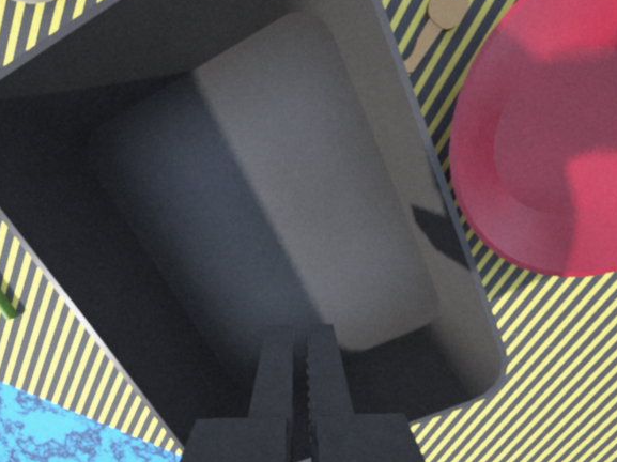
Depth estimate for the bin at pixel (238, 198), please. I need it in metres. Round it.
0.16 m.
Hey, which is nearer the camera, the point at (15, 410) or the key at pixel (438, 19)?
The key at pixel (438, 19).
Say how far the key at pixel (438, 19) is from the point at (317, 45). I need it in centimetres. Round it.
6 cm.
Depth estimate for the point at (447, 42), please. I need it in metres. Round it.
0.15 m.
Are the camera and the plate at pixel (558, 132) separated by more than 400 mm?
No.
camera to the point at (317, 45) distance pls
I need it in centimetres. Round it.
14 cm.
